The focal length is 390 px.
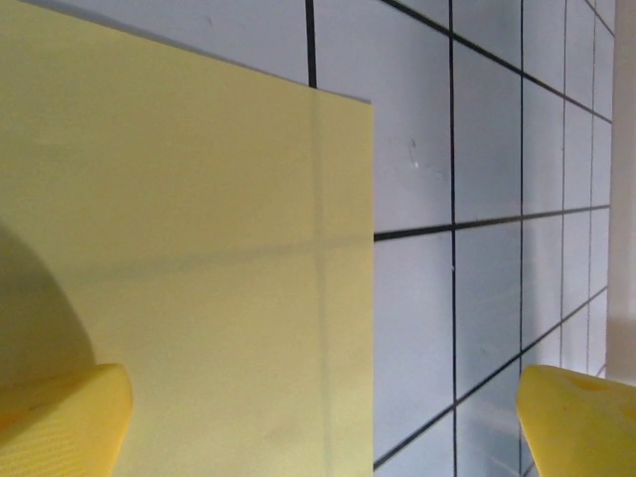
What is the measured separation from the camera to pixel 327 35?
0.466 feet

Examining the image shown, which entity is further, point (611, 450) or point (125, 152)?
point (125, 152)

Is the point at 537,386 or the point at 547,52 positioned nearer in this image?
the point at 537,386

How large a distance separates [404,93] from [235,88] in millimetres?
90

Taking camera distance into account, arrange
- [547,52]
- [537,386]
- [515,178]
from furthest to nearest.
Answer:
1. [547,52]
2. [515,178]
3. [537,386]

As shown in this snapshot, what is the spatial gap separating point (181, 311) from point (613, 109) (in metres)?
0.570

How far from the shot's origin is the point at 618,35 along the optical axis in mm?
476

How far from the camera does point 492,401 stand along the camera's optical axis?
25.7 cm

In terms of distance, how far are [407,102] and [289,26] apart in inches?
2.76

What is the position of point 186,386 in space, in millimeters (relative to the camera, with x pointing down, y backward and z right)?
(41, -110, -36)

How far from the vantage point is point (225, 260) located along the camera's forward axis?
117mm

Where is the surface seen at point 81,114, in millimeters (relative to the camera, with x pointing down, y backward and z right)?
(-29, -90, -54)

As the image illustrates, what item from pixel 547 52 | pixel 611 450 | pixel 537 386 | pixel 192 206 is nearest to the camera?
pixel 611 450

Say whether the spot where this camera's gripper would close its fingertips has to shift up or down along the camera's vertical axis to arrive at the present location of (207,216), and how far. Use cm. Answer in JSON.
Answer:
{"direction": "up", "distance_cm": 4.1}

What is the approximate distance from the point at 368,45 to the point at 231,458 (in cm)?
15.8

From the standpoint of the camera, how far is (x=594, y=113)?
415mm

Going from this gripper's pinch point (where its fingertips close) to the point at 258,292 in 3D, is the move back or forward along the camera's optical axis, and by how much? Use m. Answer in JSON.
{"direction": "forward", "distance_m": 0.032}

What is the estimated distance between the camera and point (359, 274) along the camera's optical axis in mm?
159

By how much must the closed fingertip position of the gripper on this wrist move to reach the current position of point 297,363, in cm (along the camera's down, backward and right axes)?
(0.9, -4.4, -0.8)

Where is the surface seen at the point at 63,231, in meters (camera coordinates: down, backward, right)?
(-0.002, -0.088, -0.057)

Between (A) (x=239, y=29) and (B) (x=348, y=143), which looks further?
(B) (x=348, y=143)

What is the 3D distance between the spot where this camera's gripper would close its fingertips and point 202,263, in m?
0.047

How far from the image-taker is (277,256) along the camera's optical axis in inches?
5.13

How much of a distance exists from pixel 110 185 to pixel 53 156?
0.013m

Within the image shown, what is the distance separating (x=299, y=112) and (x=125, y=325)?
0.281 ft

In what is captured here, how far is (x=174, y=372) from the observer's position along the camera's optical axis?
0.352 feet

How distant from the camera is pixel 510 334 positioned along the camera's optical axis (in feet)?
0.895
